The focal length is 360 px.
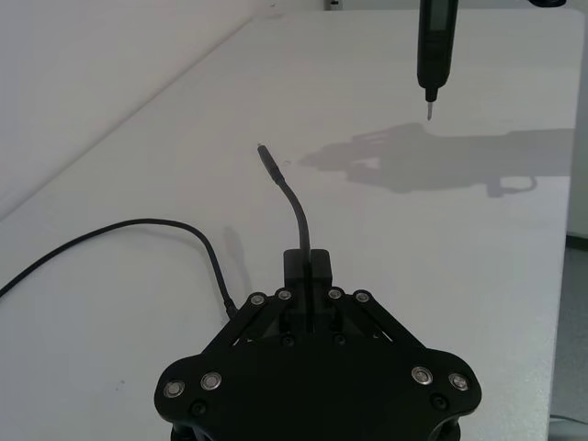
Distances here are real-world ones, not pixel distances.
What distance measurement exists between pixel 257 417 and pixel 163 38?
58.5cm

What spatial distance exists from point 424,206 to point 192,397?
0.856 feet

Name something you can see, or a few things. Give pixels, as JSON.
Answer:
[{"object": "cable", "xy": [296, 203]}]

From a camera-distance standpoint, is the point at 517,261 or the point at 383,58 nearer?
the point at 517,261

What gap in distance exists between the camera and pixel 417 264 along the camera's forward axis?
0.888ft

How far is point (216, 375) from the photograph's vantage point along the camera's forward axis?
0.344 ft

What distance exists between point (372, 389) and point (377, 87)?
43.6 centimetres

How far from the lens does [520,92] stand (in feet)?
1.362

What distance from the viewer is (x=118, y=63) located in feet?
1.578

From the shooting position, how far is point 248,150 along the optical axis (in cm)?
40.6

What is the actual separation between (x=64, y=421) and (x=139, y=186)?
9.00 inches

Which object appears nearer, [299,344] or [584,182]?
[299,344]

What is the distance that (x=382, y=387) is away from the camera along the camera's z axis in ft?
0.328

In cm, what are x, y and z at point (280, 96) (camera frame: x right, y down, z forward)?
(-1.7, -16.8, 48.6)

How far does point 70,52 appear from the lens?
421mm

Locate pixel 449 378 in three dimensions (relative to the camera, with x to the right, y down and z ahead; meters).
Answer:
(0.045, 0.045, 0.103)

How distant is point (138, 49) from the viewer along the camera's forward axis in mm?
502

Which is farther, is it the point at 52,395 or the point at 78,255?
the point at 78,255
